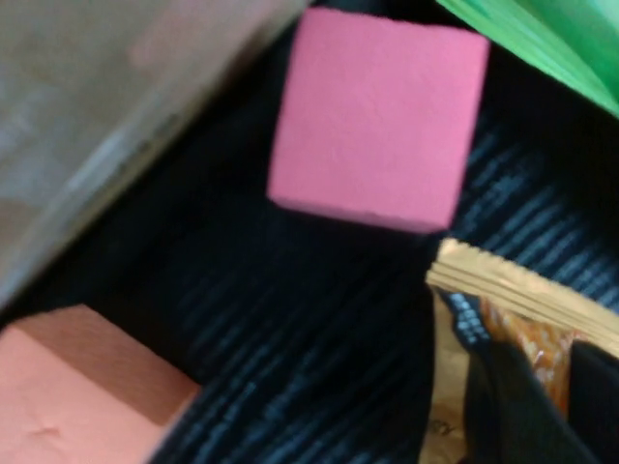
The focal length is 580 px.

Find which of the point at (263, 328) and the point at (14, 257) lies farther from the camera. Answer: the point at (263, 328)
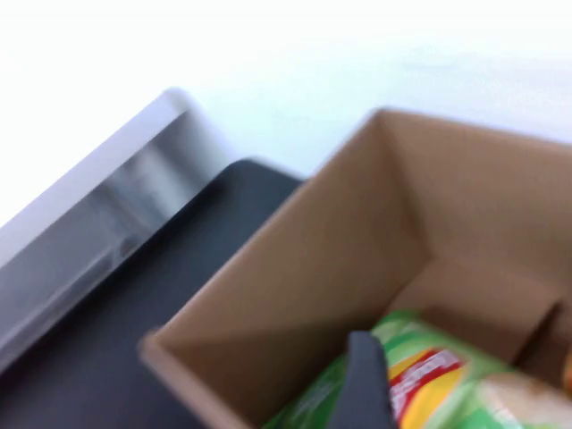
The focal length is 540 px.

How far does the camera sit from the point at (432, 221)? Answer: approx. 40.6 centimeters
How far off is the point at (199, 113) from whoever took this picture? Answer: approx. 58.6 centimeters
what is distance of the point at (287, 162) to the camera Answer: approx. 53.8 centimeters
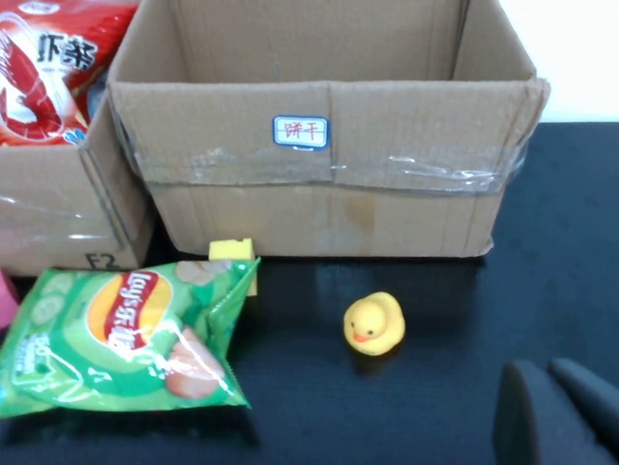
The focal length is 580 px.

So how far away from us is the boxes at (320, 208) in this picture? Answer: approx. 47.5 centimeters
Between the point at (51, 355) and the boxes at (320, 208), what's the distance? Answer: approx. 22.6 centimeters
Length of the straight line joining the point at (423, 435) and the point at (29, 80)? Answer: approx. 43.1 centimeters
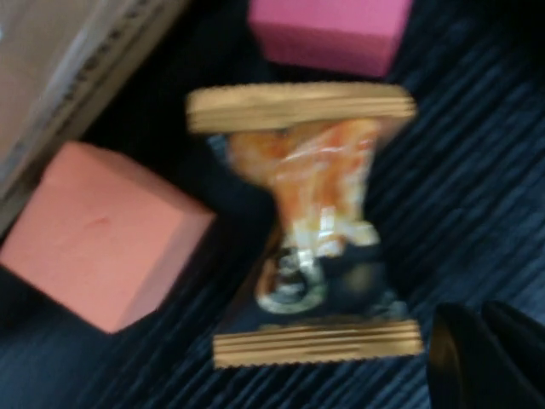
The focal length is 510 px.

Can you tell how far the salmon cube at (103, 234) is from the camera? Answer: approx. 12.6 centimeters
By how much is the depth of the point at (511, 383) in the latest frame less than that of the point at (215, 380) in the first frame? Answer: 6.7 centimeters
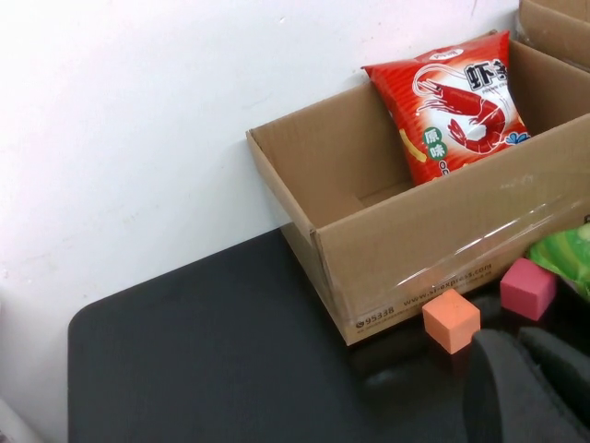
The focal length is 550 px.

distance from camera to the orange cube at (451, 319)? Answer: approx. 49.9 centimeters
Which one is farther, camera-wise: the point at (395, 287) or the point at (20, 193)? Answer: the point at (20, 193)
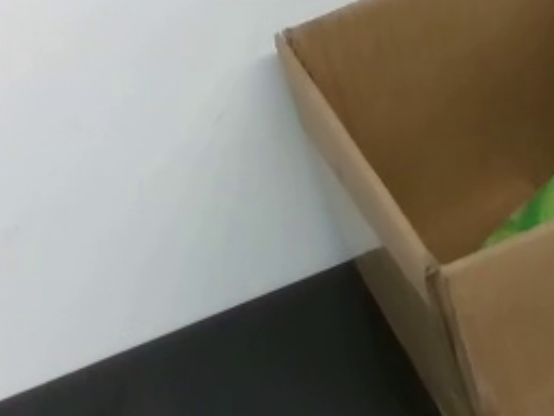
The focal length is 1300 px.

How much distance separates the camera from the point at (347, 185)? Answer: approx. 56.8 centimeters
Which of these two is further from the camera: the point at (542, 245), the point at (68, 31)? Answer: the point at (68, 31)
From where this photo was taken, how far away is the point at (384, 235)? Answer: approx. 51.3 centimeters
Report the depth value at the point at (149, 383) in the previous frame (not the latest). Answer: approx. 56.7 centimeters
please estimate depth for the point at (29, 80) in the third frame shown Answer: approx. 50.5 centimeters
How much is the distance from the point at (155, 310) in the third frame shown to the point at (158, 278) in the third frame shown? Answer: approx. 3.1 centimeters
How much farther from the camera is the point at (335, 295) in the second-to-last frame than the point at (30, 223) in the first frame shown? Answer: 37.9 centimeters
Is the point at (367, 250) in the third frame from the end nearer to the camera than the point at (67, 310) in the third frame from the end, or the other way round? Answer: the point at (367, 250) in the third frame from the end
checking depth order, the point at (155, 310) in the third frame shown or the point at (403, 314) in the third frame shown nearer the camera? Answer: the point at (155, 310) in the third frame shown
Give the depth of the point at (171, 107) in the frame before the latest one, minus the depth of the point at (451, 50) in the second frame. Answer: 29.5 centimeters
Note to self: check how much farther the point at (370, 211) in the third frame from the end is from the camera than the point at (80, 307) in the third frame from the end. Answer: approx. 3.5 centimeters
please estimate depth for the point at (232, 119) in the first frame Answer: approx. 14.9 centimeters
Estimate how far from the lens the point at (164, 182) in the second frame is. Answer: approx. 73.5 centimeters
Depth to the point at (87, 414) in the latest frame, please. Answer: approx. 67.7 centimeters
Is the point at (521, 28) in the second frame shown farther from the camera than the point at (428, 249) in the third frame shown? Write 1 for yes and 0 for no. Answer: 0
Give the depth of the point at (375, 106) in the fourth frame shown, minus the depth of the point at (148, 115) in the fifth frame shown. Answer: -46.9 centimeters
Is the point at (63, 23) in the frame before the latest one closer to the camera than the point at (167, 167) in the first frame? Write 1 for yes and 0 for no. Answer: 0
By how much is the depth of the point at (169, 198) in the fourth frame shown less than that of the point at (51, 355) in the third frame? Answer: 28.4 centimeters
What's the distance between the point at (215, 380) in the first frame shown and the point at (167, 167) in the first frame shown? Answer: approx. 5.5 centimeters
